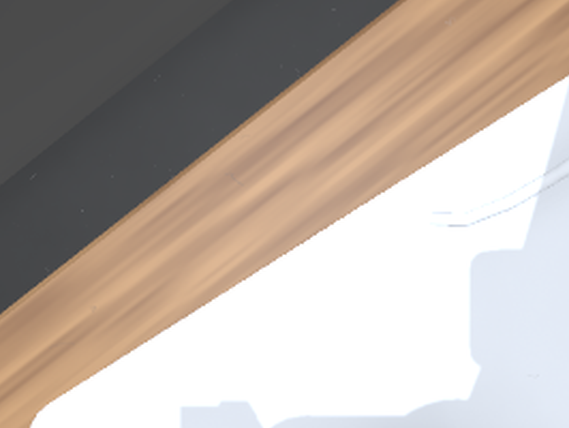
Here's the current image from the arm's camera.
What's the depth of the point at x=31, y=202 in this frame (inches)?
44.2
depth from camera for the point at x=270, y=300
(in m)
0.274
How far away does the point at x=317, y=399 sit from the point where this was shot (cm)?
26.9
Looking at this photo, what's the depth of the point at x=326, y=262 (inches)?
10.7
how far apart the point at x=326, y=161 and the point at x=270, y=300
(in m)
0.046
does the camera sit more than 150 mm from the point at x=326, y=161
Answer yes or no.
yes
